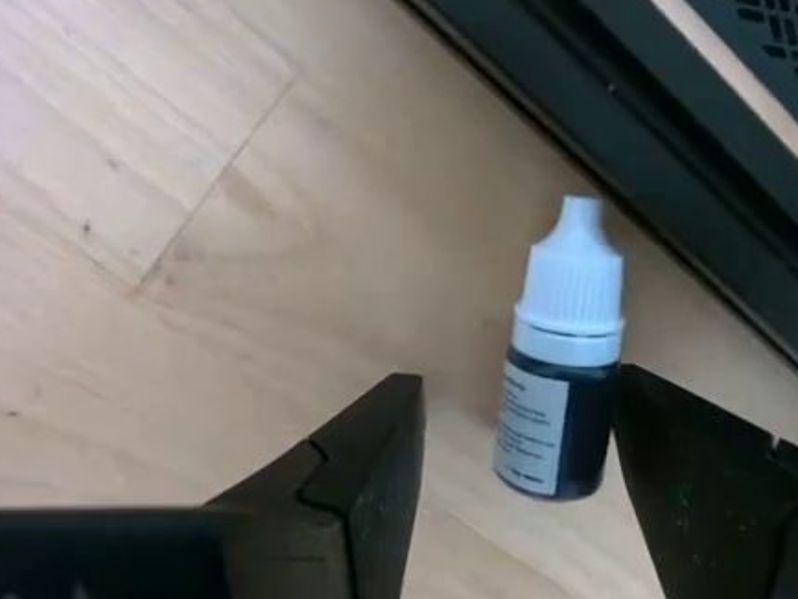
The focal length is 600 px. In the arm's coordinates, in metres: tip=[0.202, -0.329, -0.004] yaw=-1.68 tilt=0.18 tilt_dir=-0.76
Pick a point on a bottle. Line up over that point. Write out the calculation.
Bottle: pixel (566, 330)
Spot straight below the gripper: (521, 386)
Error right in the image ~ 0.003 m
Error up in the image ~ 0.015 m
Image right, in the arm's axes = (cos(yaw), sin(yaw)) = (cos(-1.68), sin(-1.68)) = (-0.109, -0.994)
Image up, in the arm's axes = (-sin(yaw), cos(yaw)) = (0.994, -0.109)
Move = error right * image right + error up * image up = 0.003 * (-0.109, -0.994) + 0.015 * (0.994, -0.109) = (0.015, -0.005) m
Goal = tip + move = (0.202, -0.329) + (0.015, -0.005) = (0.217, -0.334) m
Length of the move = sqrt(0.015**2 + (-0.005)**2) = 0.016 m
Lined up to begin with (within 0.02 m)? 0.016 < 0.02, so yes
